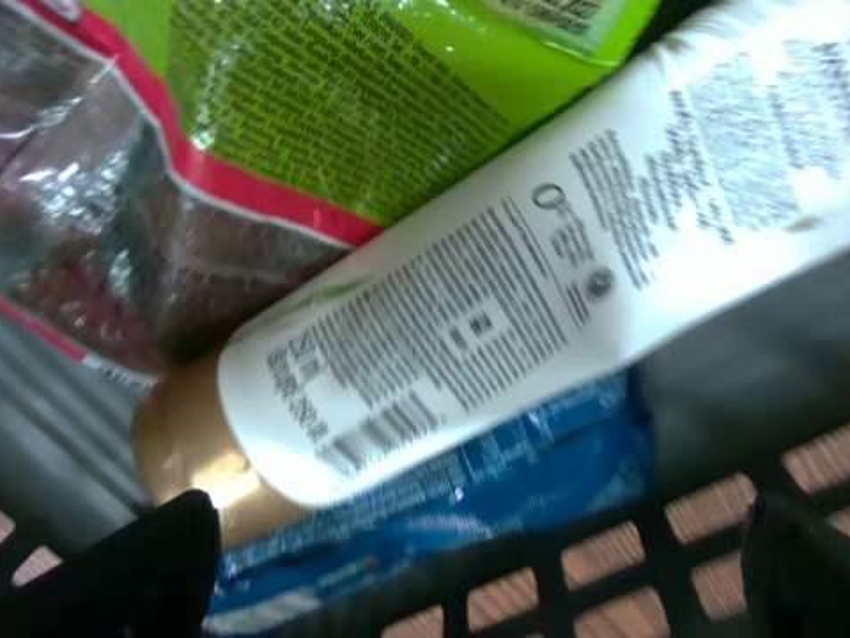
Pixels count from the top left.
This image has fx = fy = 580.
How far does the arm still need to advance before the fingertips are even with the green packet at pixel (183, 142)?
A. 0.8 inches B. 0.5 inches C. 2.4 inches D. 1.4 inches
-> D
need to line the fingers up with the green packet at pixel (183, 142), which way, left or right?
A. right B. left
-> B
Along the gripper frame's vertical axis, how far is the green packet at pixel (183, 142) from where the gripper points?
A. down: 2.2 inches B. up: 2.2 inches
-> B
